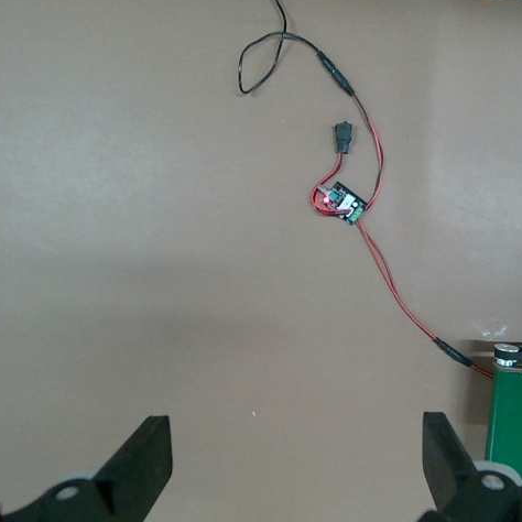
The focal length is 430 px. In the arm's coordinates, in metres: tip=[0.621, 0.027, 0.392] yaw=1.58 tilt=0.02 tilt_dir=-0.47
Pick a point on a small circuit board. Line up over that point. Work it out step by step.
Small circuit board: pixel (343, 199)
Spot straight below the gripper: (320, 278)
Gap right in the image ~ 0.031 m
Gap up in the image ~ 0.103 m
Image right, in the arm's axes = (cos(yaw), sin(yaw)) = (cos(1.58), sin(1.58)) = (-0.009, 1.000)
Image up, in the arm's axes = (-sin(yaw), cos(yaw)) = (-1.000, -0.009)
Move = gap right * image right + gap up * image up = 0.031 * (-0.009, 1.000) + 0.103 * (-1.000, -0.009) = (-0.103, 0.030) m
Goal = tip + move = (0.621, 0.027) + (-0.103, 0.030) = (0.518, 0.057) m
Distance to move = sqrt((-0.103)**2 + 0.030**2) = 0.107 m
Lined up already (within 0.02 m)? 0.107 >= 0.02, so no
